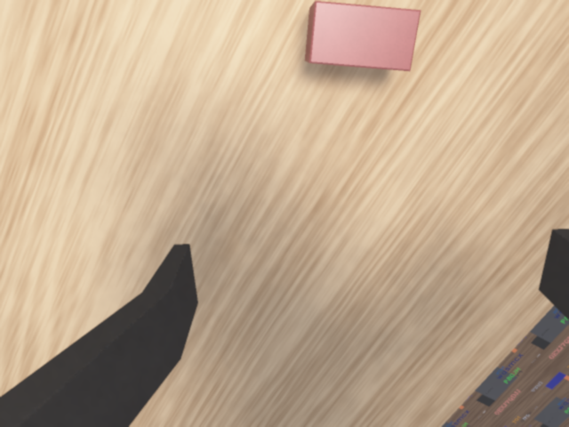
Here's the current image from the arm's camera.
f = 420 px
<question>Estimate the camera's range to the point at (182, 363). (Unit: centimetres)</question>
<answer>about 28.3 centimetres</answer>
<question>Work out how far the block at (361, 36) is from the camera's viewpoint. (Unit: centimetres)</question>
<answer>about 17.8 centimetres</answer>
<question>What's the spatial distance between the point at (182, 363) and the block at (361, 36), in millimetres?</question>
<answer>about 227 millimetres</answer>
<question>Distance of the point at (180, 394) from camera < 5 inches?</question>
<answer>no</answer>
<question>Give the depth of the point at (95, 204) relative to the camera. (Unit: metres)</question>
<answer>about 0.241 metres</answer>
